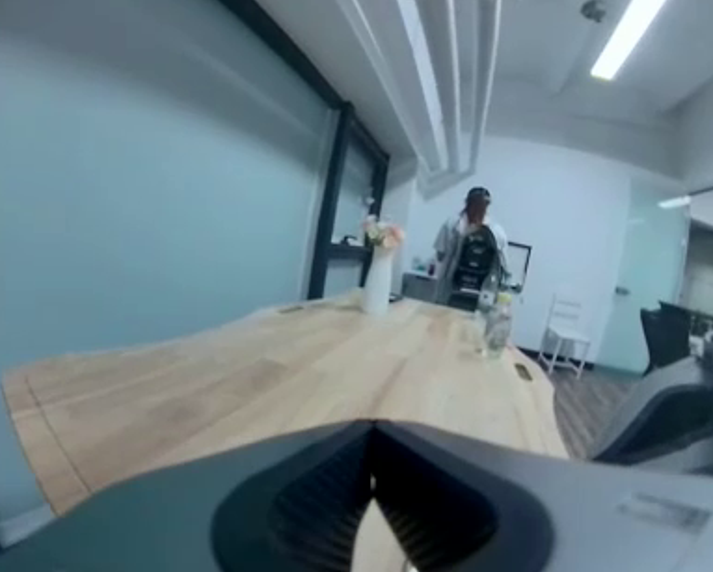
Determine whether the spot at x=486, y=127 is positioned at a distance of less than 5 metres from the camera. yes
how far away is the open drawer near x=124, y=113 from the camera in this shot not in frame
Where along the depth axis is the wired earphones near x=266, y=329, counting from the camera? not in the image
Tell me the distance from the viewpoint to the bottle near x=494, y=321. 0.71 metres
